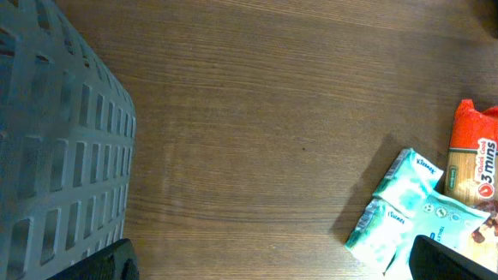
the snack bag @ column 478, row 175 left/right of gripper: right
gripper translation to the grey basket @ column 67, row 111: left 111 millimetres; up 28 millimetres; forward 72 millimetres
forward gap from the fingertips along the approach axis to the snack bag @ column 478, row 175: 234 millimetres
